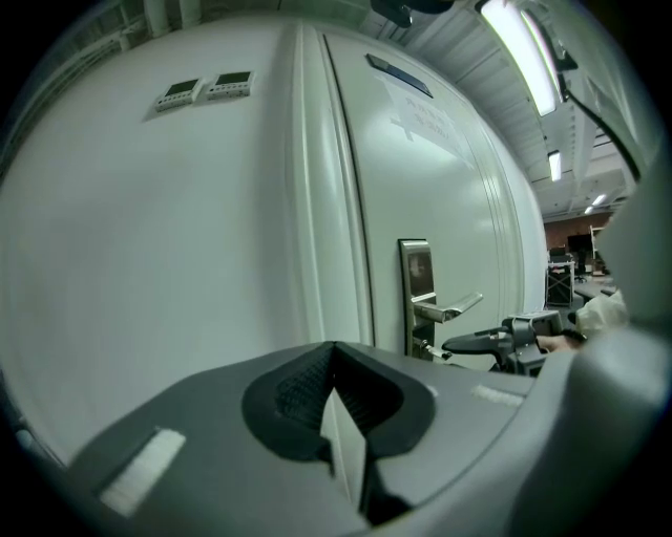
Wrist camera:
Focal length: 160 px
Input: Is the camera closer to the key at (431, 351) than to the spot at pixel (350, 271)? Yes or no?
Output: No
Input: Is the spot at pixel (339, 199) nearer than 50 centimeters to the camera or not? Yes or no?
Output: Yes
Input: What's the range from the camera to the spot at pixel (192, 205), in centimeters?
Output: 15.6 centimeters
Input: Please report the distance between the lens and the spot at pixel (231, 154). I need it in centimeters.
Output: 17.1 centimeters
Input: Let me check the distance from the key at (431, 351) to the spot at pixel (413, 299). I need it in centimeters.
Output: 11.8 centimeters
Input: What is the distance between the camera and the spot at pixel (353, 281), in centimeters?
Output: 21.7 centimeters
